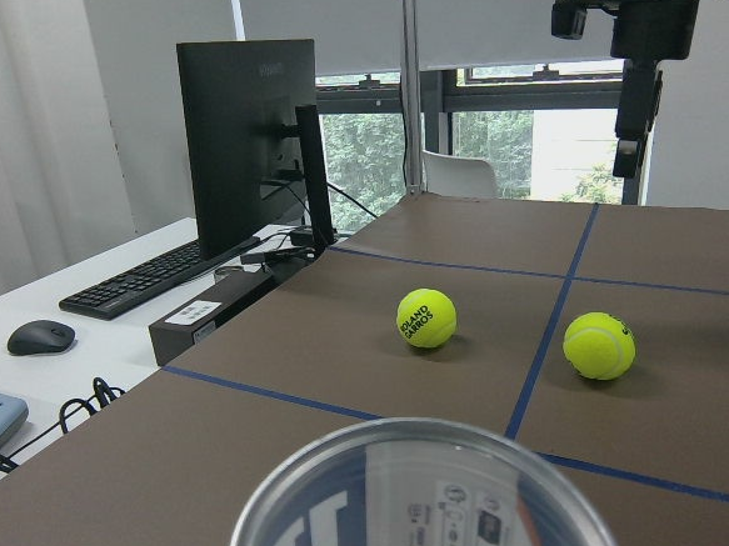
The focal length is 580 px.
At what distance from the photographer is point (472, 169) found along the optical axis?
79.37 inches

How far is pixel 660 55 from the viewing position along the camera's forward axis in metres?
0.525

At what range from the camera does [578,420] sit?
0.533 m

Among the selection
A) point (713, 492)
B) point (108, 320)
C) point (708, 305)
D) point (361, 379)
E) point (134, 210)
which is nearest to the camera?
point (713, 492)

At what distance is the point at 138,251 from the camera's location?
1.405m

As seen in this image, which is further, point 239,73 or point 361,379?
point 239,73

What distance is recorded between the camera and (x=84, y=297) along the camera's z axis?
110.7cm

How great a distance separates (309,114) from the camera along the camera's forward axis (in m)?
1.058

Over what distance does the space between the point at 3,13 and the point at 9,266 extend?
0.959m

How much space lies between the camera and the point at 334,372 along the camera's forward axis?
2.092ft

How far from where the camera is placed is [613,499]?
1.442ft

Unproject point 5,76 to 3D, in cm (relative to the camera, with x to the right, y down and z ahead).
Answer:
(-129.8, -71.1, 212.0)

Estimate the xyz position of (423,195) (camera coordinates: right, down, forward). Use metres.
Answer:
(0.131, -0.173, 1.298)

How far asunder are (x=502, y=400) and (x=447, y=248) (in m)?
0.441

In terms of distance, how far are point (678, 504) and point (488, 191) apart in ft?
5.425

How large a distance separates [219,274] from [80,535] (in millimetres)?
729

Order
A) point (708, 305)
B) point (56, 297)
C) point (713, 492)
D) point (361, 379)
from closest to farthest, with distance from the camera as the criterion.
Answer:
point (713, 492), point (361, 379), point (708, 305), point (56, 297)

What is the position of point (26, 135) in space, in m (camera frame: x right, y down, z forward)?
(-1.276, -0.520, 2.214)

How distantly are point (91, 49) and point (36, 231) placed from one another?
782mm

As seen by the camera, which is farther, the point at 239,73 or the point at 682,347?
the point at 239,73

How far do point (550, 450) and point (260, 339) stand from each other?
373 mm

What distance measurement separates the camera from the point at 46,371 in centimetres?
88.8
